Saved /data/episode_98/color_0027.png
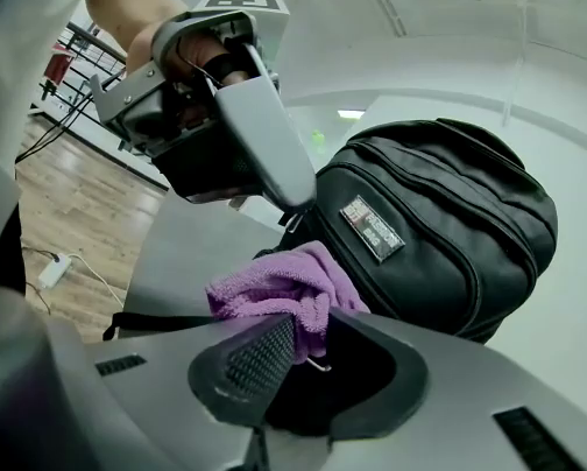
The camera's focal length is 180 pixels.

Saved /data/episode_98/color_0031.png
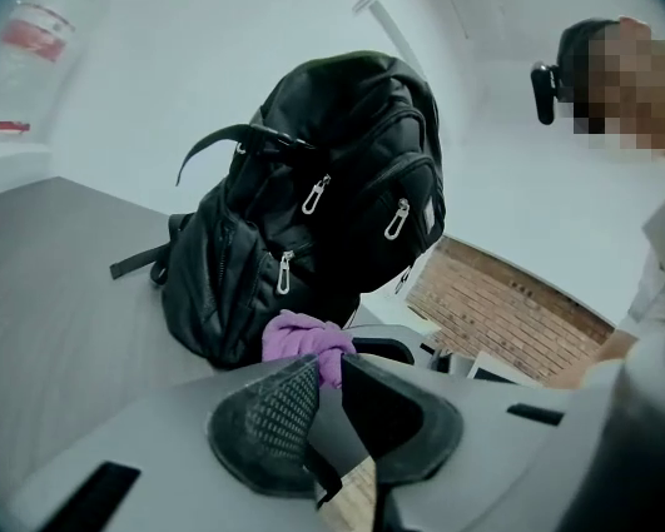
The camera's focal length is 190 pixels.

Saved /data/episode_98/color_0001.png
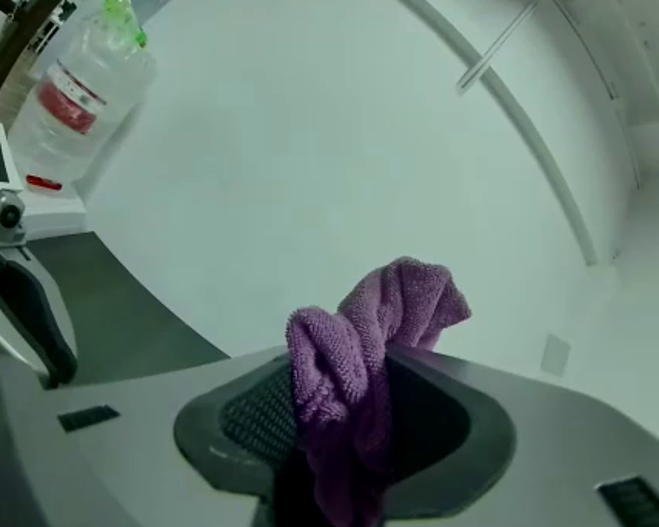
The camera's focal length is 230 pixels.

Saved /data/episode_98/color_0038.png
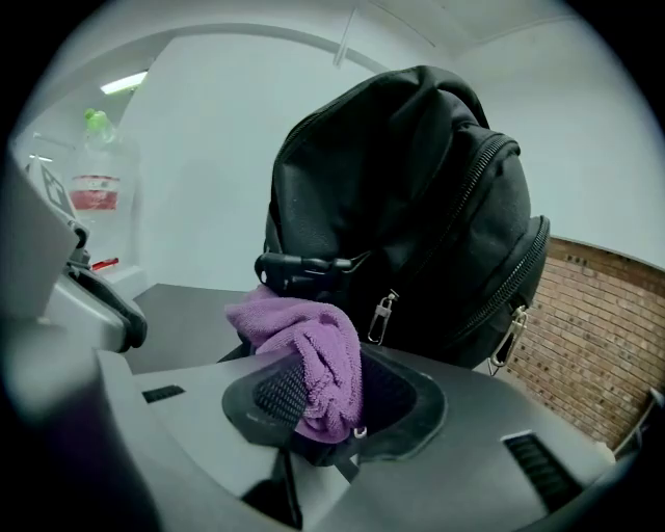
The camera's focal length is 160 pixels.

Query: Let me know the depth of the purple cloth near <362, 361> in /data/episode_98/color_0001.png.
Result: 9.7 centimetres.
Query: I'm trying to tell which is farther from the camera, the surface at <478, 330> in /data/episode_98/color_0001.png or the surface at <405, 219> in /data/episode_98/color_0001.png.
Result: The surface at <478, 330> in /data/episode_98/color_0001.png.
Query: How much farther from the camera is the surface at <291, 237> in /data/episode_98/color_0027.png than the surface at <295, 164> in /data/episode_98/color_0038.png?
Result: 10.3 centimetres.
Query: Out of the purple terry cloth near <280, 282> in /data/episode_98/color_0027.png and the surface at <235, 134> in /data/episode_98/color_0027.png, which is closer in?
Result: The surface at <235, 134> in /data/episode_98/color_0027.png.
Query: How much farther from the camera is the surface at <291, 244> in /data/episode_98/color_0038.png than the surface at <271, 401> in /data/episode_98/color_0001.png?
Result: 2.1 centimetres.
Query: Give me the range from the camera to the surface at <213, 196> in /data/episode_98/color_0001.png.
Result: 61.2 centimetres.
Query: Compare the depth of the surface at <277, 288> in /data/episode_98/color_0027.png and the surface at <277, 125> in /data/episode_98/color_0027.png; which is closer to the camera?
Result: The surface at <277, 125> in /data/episode_98/color_0027.png.
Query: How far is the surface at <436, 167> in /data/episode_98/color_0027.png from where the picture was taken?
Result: 14.5 centimetres.
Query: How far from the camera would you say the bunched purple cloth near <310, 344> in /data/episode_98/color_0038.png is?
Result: 9.0 centimetres.
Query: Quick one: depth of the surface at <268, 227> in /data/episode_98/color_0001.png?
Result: 65.3 centimetres.
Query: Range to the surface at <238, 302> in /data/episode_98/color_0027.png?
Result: 10.2 centimetres.
